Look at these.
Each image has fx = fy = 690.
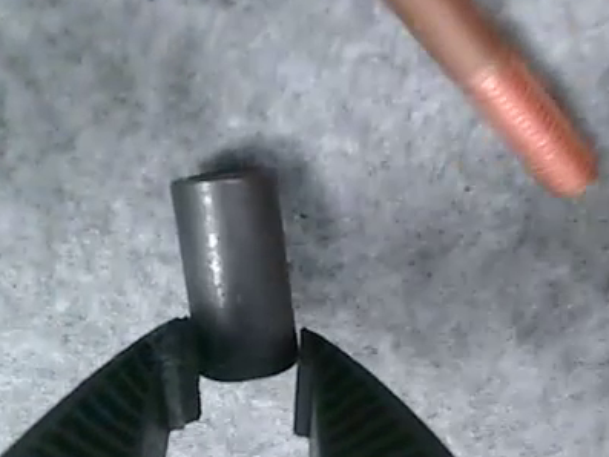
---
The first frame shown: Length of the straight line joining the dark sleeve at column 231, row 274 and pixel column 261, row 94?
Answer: ~3.2 centimeters
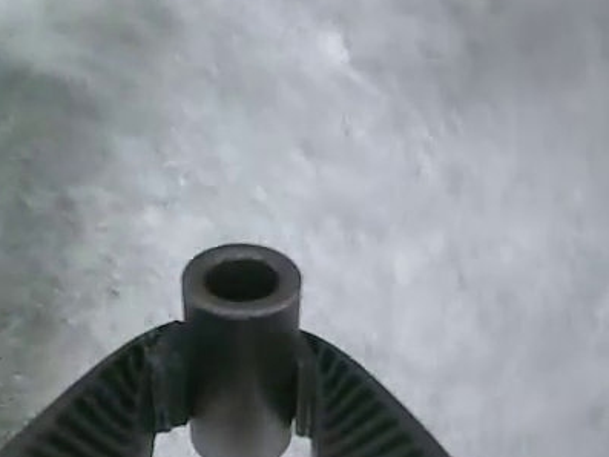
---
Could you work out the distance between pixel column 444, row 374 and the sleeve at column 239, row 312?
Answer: Roughly 16.1 centimeters.
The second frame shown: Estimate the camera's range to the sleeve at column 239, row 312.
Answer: Estimated at 10.7 centimeters.
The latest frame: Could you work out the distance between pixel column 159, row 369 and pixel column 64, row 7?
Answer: 14.8 centimeters or so.
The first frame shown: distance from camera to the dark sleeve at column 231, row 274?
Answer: About 10.8 centimeters.
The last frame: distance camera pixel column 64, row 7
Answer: Pixel column 64, row 7 sits about 21.7 centimeters away.
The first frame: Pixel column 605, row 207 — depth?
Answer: About 12.8 centimeters from the camera.
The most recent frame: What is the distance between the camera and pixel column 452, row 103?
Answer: The camera is 22.4 centimeters from pixel column 452, row 103.
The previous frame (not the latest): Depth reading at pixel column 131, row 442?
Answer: Looks like 9.6 centimeters.
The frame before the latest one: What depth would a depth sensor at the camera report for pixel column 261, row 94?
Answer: That's 11.8 centimeters.
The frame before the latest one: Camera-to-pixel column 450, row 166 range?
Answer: Close to 12.4 centimeters.
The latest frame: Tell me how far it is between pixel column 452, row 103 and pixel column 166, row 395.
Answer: 14.7 centimeters or so.
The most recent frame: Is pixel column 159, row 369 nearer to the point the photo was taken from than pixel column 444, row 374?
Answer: yes
